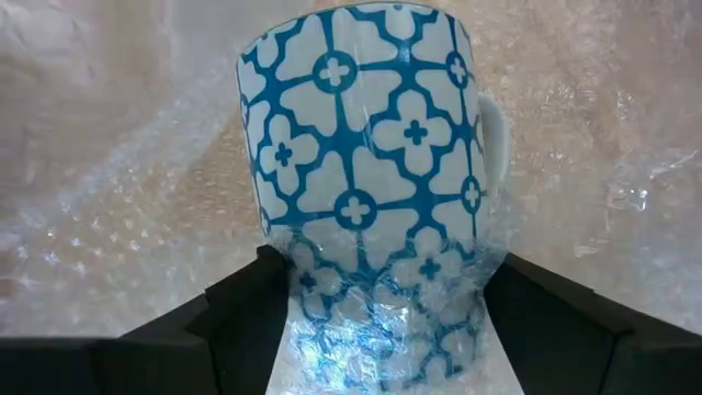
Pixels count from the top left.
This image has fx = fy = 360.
Estimate how far from the lens the spot at column 244, row 377 is.
=> 72 mm
The spot at column 333, row 374 from the spot at column 29, row 109, distance?
=> 190 mm
How distant is the spot at column 146, row 275 from the spot at column 338, row 365?
=> 102 mm
